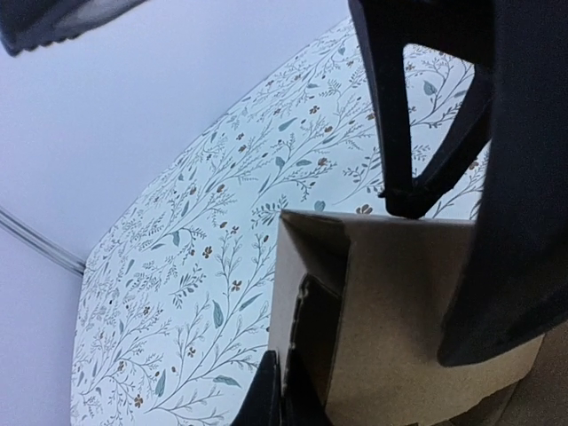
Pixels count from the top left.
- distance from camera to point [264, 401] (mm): 64
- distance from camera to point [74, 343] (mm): 504
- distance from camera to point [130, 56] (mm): 467
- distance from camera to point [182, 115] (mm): 571
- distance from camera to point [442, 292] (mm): 74
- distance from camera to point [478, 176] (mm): 208
